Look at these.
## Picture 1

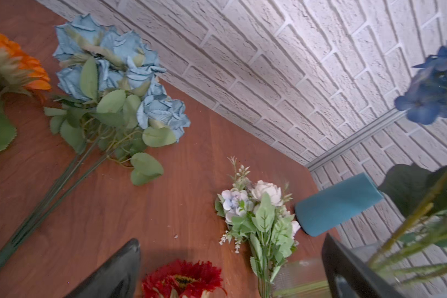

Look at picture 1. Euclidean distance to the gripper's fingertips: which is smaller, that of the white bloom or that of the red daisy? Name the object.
the red daisy
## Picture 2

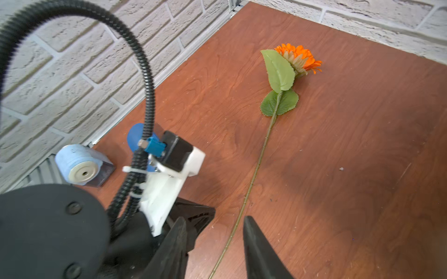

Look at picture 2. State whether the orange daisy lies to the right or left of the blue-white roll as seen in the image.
right
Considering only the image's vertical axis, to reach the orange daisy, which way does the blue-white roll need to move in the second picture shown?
up
